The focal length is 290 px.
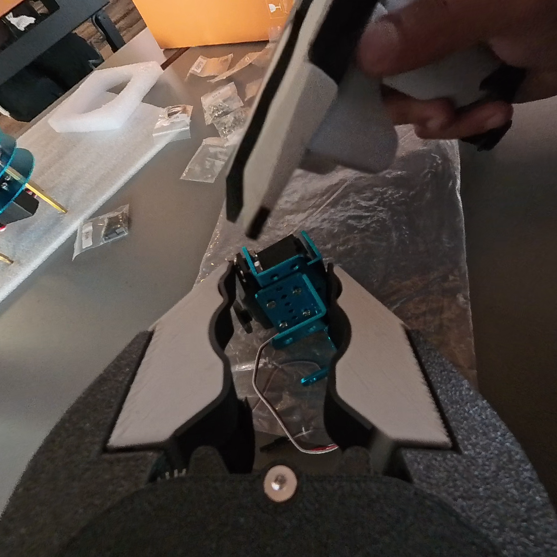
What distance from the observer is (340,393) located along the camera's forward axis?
0.232 ft

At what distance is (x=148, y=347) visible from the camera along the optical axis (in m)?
0.09

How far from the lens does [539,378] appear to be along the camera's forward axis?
130 millimetres

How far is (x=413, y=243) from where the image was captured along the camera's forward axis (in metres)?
0.18

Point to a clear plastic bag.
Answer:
(369, 217)

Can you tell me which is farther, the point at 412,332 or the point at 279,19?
the point at 279,19

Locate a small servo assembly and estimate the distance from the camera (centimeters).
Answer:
(283, 296), 13.7 centimeters

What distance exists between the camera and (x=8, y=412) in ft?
0.69

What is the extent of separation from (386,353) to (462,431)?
0.03 metres

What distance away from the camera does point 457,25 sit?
0.11 metres

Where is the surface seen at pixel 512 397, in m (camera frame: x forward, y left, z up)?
(0.129, -0.108, -0.056)

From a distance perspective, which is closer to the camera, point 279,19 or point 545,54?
point 545,54

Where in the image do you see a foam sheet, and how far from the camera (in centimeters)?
[50,210], 32.3 centimeters

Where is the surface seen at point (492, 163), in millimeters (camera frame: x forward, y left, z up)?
(194, -142, 75)

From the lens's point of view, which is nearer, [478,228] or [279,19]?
[478,228]

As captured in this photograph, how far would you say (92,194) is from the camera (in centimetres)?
31.4

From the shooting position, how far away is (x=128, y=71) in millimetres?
418

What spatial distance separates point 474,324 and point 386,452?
119 mm

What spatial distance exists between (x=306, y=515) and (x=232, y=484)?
0.53 inches

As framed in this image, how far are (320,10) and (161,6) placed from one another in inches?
16.82

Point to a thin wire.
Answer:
(256, 366)
